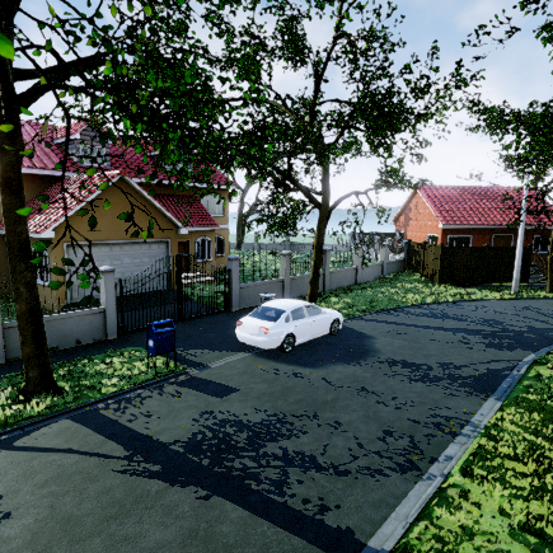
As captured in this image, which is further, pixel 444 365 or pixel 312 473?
pixel 444 365

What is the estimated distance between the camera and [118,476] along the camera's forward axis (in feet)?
22.2

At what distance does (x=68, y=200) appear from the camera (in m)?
17.5

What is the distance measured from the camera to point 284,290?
21.0 m

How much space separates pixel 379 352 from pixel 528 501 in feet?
23.2

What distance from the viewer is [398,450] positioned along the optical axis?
7687 mm

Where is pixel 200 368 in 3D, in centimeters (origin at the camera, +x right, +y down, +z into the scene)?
(-223, 270, 1179)

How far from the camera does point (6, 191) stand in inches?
345

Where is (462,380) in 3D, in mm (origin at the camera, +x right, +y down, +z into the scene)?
(5068, 2872, 11104)

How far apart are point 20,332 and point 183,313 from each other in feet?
27.7

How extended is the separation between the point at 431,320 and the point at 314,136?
9.14 m

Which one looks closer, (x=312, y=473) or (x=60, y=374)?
(x=312, y=473)

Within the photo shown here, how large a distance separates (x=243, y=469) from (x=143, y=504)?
5.63ft

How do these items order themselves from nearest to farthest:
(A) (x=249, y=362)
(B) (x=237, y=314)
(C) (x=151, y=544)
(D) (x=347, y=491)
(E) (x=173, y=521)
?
1. (C) (x=151, y=544)
2. (E) (x=173, y=521)
3. (D) (x=347, y=491)
4. (A) (x=249, y=362)
5. (B) (x=237, y=314)

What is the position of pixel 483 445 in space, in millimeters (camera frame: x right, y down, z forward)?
(3993, 3276, 7812)

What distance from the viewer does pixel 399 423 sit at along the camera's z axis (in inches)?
342

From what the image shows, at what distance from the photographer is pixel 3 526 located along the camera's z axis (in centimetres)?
560

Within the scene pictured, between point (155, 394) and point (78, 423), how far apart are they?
1.91 m

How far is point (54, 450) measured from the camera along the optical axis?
7476mm

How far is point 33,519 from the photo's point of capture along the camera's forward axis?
575 cm

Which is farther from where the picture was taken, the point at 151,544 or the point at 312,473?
the point at 312,473

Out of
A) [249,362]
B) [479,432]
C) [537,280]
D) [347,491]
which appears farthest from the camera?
[537,280]

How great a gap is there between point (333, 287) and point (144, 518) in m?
19.8
